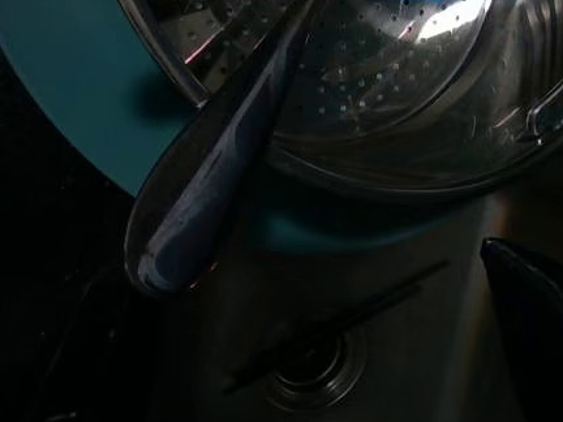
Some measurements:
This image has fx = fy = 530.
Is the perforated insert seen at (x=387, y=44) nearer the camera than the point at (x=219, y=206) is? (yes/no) no
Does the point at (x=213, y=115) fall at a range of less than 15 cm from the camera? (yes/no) yes
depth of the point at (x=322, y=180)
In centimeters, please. 11.5 cm
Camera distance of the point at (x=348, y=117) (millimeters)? 186 mm
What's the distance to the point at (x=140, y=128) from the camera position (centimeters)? 14.9 cm
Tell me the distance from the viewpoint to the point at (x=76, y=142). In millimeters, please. 143 mm
